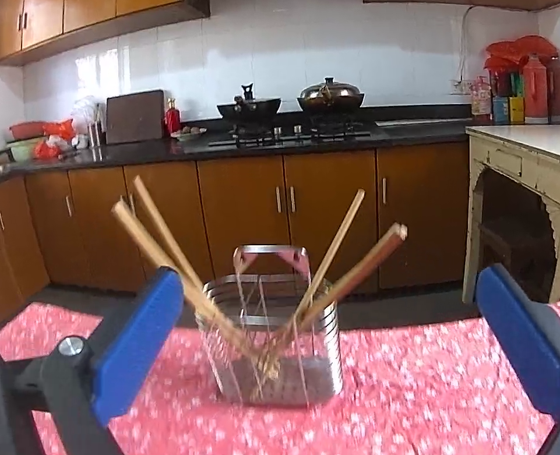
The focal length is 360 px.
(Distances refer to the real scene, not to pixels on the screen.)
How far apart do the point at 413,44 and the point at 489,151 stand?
96.8 cm

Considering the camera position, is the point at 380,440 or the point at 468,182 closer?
the point at 380,440

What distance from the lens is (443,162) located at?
135.3 centimetres

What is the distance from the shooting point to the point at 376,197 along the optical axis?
144.6 centimetres

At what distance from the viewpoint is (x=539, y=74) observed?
129.2 centimetres

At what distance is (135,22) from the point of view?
1646mm

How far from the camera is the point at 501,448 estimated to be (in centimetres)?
25.7

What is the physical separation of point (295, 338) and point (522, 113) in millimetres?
1817

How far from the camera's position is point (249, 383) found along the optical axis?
0.386 m

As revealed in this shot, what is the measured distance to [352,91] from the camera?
1.522 meters

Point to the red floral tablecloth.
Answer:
(391, 444)

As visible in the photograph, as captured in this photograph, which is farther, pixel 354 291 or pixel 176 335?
pixel 354 291

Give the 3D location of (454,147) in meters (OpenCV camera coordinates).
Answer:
(0.718, -0.317, 1.324)

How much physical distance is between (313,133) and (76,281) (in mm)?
1583

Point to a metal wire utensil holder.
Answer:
(275,345)

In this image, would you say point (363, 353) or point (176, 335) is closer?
point (363, 353)

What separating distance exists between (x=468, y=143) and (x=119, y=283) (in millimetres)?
1842

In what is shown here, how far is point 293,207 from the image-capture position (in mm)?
1504

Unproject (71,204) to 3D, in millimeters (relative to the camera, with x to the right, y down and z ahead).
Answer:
(-1100, -78, 1657)
